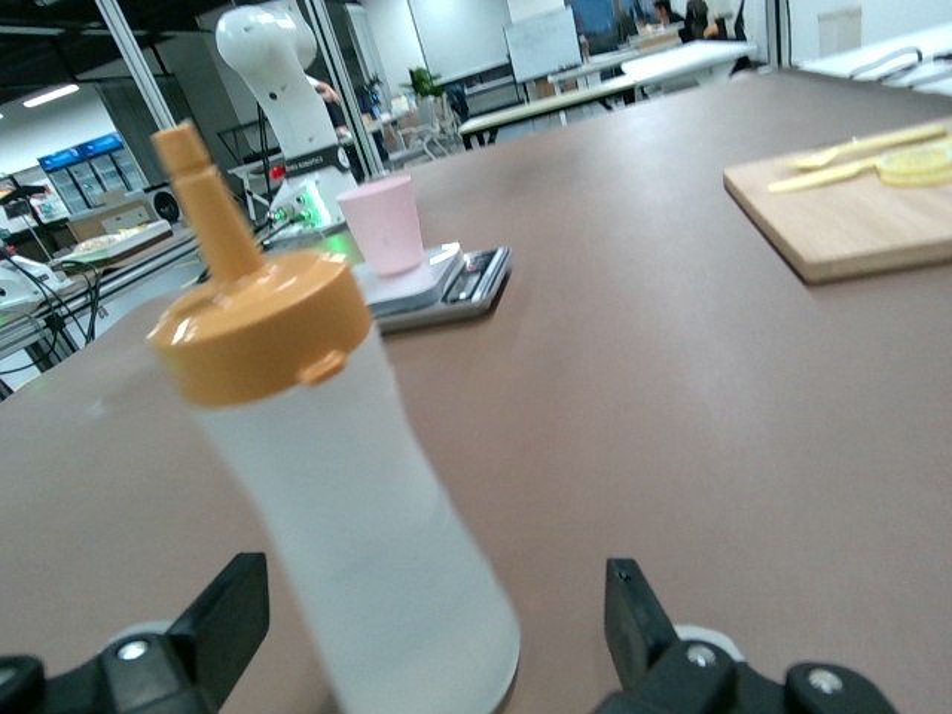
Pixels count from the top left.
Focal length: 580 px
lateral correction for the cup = left
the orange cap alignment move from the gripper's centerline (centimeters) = 3.4 left, 7.1 up
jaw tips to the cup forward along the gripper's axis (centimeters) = 39.7
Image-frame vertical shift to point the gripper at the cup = up
